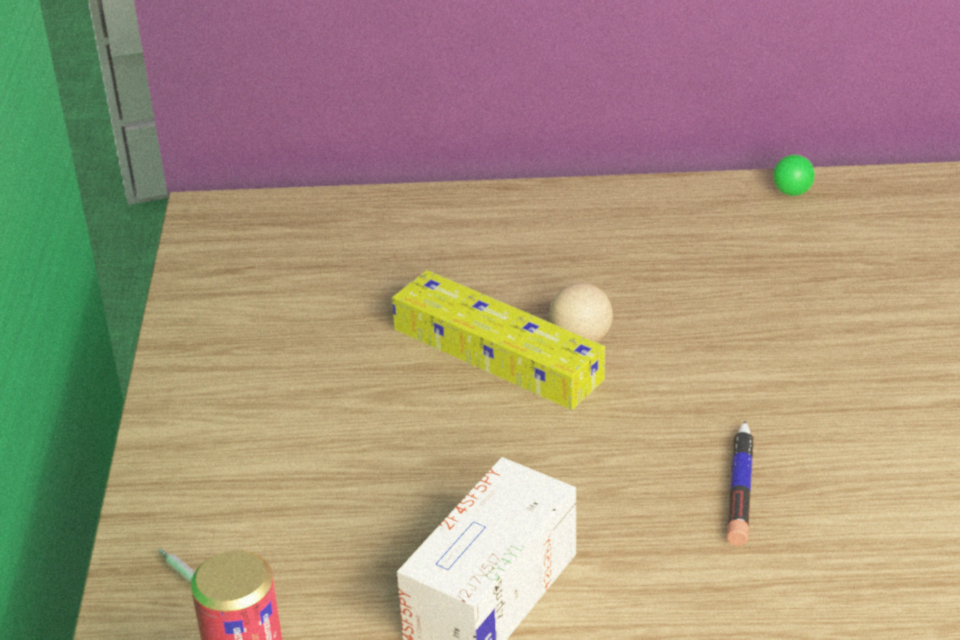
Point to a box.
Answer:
[500, 339]

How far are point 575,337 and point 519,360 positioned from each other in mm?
52

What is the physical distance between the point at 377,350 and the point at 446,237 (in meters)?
0.178

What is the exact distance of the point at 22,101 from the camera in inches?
60.23

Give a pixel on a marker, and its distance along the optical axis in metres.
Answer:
[740, 487], 1.340 metres

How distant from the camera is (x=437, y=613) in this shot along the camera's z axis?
3.963 ft

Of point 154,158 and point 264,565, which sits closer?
point 264,565

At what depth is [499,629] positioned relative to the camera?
1230 mm

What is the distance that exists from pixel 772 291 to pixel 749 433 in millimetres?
212

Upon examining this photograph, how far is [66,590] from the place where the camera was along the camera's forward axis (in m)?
1.619

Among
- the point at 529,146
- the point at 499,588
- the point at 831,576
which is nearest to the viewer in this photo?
the point at 499,588

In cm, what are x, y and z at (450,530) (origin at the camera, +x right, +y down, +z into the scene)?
(-2.1, 15.0, 123.6)

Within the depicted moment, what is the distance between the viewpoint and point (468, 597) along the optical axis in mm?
1185

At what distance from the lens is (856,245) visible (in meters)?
1.613

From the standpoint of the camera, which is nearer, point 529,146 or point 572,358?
point 572,358

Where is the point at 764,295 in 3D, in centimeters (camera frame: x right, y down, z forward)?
(25.6, -2.2, 155.7)

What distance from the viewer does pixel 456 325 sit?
4.849 ft

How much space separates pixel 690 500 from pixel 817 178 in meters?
0.478

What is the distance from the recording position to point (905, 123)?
68.31 inches
